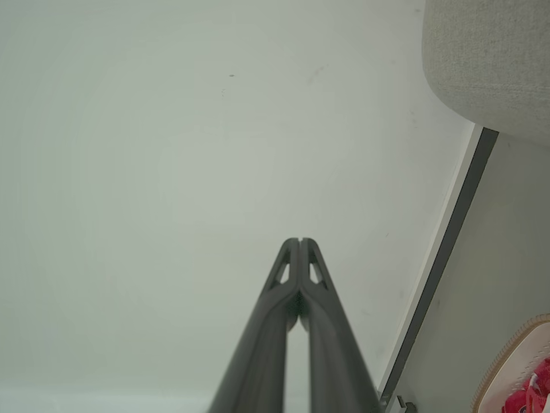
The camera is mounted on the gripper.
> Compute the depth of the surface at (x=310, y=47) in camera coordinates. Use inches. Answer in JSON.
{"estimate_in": 21.7}
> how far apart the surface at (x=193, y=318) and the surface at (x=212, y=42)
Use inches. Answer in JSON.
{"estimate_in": 27.8}
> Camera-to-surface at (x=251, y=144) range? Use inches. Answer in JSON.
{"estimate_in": 24.7}
